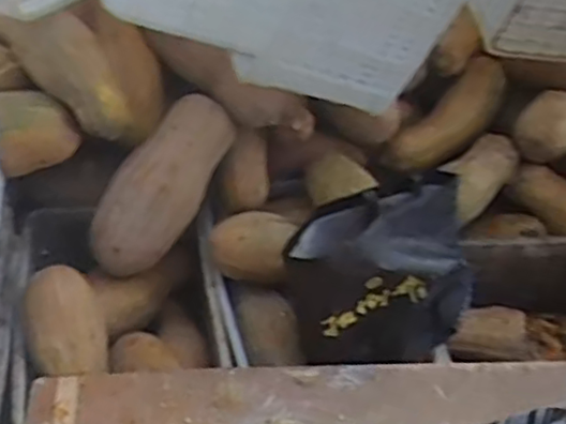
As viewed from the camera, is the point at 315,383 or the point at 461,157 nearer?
the point at 315,383

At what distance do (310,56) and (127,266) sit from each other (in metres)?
0.532

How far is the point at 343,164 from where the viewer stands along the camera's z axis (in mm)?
1376

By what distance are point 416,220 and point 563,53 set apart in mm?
499

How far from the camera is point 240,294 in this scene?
1383 mm

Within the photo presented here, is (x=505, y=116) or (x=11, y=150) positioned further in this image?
(x=505, y=116)

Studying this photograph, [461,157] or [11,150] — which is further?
[461,157]

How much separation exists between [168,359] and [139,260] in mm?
195

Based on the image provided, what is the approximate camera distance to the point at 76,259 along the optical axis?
1.462 metres

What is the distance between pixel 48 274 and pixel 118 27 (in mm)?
444

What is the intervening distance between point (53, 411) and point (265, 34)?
0.726 m

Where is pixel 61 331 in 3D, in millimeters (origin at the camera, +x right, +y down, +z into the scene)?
(-383, 207, 1224)

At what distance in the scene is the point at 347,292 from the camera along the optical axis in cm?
122.6

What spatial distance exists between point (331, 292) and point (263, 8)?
19.67 inches

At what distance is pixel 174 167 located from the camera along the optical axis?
1.313 metres

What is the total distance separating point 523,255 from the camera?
149.4 centimetres

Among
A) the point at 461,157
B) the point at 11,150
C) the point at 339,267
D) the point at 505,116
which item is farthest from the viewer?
the point at 505,116

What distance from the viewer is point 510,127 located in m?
1.580

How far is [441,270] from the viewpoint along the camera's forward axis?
4.033ft

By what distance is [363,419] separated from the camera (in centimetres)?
120.2

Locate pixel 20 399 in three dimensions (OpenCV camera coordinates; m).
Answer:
(-0.435, 0.312, 1.170)

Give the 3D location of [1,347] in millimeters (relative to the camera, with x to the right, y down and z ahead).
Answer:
(-489, 236, 1224)

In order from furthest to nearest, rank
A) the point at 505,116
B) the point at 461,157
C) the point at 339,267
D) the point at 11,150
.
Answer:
the point at 505,116 > the point at 461,157 > the point at 11,150 > the point at 339,267
